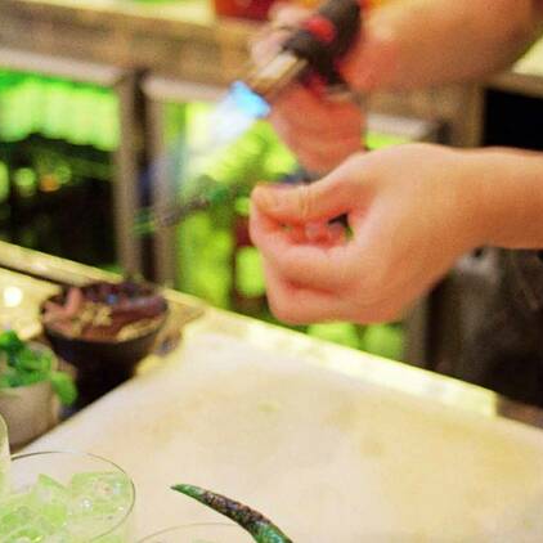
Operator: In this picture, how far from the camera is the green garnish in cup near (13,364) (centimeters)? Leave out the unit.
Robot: 115.8
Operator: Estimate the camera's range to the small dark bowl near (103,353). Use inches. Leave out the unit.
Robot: 46.9
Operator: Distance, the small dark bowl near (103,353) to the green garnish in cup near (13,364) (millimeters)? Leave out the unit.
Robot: 65
